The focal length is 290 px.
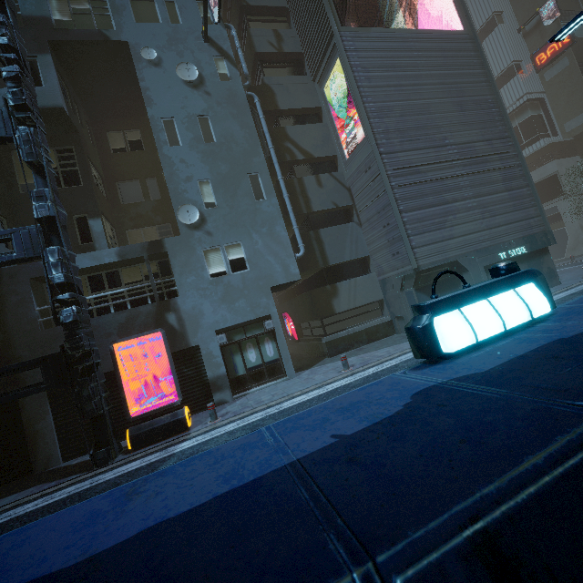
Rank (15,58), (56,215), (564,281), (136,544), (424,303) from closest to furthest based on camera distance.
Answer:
1. (136,544)
2. (424,303)
3. (56,215)
4. (15,58)
5. (564,281)

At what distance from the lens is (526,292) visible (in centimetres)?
230

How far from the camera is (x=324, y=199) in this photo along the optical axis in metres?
15.8

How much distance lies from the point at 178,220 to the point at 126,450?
843 cm

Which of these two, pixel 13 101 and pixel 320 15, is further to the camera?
pixel 320 15

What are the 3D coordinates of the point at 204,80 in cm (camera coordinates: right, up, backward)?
(-399, 968, -1338)

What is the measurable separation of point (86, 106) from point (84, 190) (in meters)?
6.11

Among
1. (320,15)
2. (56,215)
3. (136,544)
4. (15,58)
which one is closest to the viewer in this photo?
(136,544)

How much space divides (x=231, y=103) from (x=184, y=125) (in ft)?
8.33

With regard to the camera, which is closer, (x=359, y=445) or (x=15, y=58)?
(x=359, y=445)

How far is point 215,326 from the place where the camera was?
11.8m

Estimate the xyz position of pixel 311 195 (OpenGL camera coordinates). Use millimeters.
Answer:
(1100, 5159, -15648)

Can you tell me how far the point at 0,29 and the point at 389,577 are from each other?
1565 centimetres

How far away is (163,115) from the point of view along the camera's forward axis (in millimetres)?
12594

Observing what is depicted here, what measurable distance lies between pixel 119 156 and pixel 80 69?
12.7 feet

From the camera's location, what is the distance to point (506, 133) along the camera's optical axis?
53.1ft

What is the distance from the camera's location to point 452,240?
13.9 meters

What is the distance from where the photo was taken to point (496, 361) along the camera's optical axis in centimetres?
174

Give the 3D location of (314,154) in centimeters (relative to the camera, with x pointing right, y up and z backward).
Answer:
(128, 758, -1611)

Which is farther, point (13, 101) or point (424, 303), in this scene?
point (13, 101)

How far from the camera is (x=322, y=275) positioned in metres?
16.1

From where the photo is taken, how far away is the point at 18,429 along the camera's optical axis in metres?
9.66

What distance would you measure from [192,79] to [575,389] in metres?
16.5
